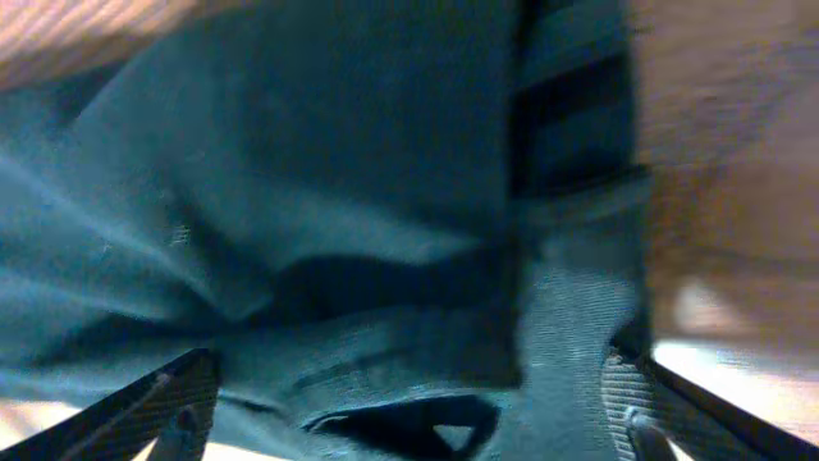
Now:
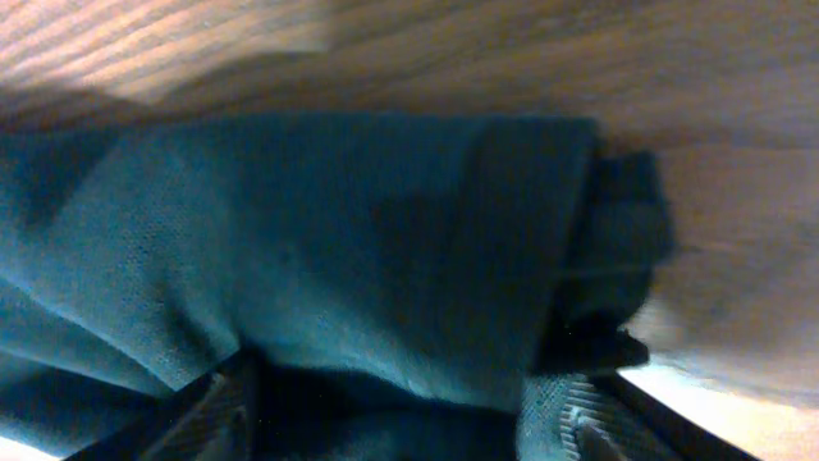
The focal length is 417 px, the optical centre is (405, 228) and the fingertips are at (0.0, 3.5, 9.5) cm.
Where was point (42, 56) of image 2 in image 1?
[75, 11]
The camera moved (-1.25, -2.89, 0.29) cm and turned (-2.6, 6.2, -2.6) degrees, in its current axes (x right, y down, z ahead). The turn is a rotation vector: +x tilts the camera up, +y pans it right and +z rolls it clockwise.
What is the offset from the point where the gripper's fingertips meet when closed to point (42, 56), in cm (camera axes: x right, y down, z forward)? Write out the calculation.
Match in image 1: (75, 11)
Lens distortion: small
With the camera's turn undone = (75, 11) rotated by (2.6, -6.2, 2.6) degrees = (-4, -55)
Disparity in y = -55 - 56 = -111 px
Pixels from centre = -55 - 228 = -283 px
Depth = (focal length × move down - pixels from centre × move ahead) / disparity = (417 × (-2.89) - (-283) × 0.29) / (-111) = (-1205.13 - (-82.07)) / (-111) = -1123.06 / (-111) = 10.1 cm
Right of the camera = (x - centre x) × depth / focal length = (42 - 405) × 10.1 / 417 = -8.8 cm
Down from the camera = (y - centre y) × depth / focal length = (56 - 228) × 10.1 / 417 = -4.2 cm
From the fingertips = (right, down, depth) - fingertips = (-8.8, -4.2, 10.1) - (0.0, 3.5, 9.5) = (-8.8, -7.7, 0.6) cm
Between the fingers? no
